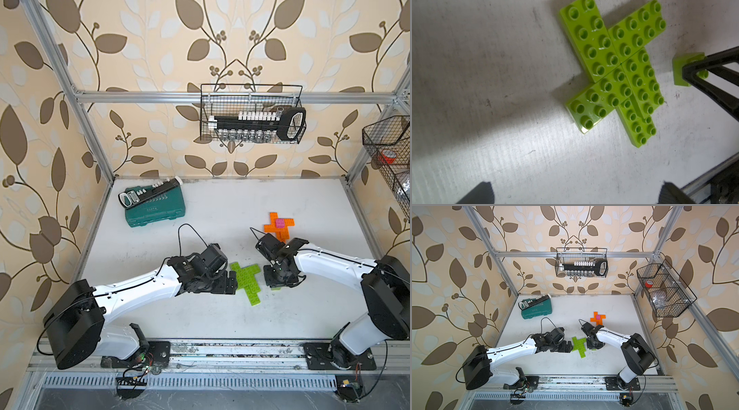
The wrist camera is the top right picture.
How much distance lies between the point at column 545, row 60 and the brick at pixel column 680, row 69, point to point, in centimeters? 15.7 centimeters
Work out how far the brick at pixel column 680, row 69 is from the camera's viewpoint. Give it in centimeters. 20.0 centimeters
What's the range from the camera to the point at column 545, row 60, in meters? 0.150 meters
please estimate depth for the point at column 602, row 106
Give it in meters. 0.158 meters
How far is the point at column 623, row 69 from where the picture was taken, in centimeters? 16.1 centimeters
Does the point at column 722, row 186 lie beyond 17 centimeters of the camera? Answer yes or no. Yes
